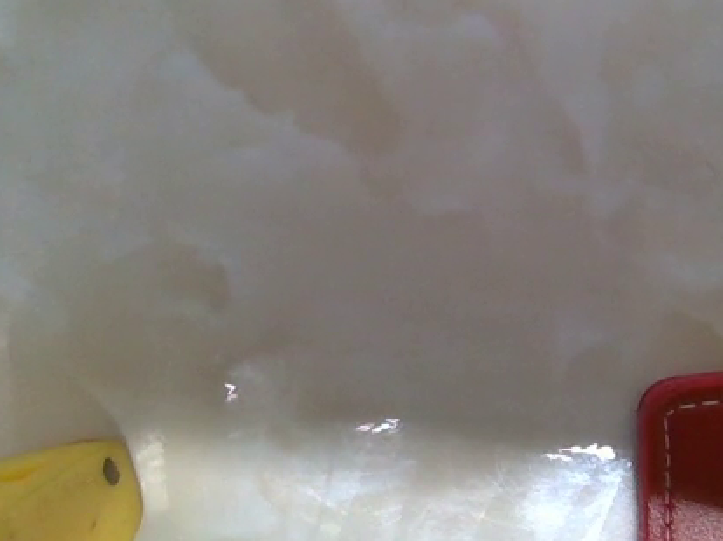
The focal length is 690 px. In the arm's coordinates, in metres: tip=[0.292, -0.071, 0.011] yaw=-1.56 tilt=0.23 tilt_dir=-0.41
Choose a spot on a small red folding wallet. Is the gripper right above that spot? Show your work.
Small red folding wallet: at (722, 437)
Going straight down, the gripper lands at: (457, 469)
Error right in the picture ≈ 0.037 m
Error up in the picture ≈ 0.006 m
Picture right, in the arm's axes = (cos(yaw), sin(yaw)) = (cos(-1.56), sin(-1.56)) = (0.011, -1.000)
Picture up, in the arm's axes = (-sin(yaw), cos(yaw)) = (1.000, 0.011)
Move = error right · picture right + error up · picture up = 0.037 · (0.011, -1.000) + 0.006 · (1.000, 0.011) = (0.006, -0.037) m
New position = tip + move = (0.292, -0.071) + (0.006, -0.037) = (0.298, -0.108) m
Distance to move = √(0.006² + (-0.037)²) = 0.037 m
Lined up (within 0.02 m)? 0.037 ≥ 0.02, so no
